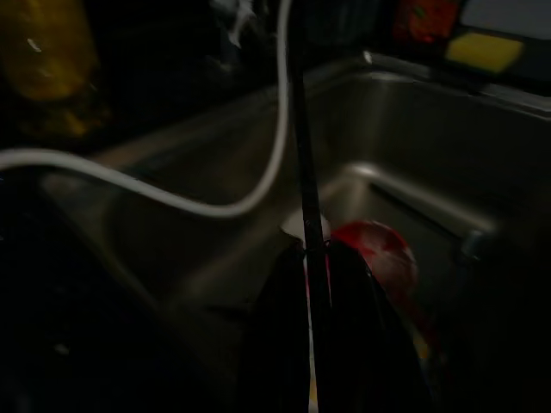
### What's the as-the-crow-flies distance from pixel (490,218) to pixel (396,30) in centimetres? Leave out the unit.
33.3

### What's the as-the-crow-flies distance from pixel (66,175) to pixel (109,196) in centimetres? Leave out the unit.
3.6

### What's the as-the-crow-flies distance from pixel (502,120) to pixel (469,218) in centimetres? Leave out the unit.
15.5

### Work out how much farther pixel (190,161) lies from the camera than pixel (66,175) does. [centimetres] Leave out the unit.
7.6

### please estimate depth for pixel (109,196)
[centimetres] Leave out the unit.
28.3

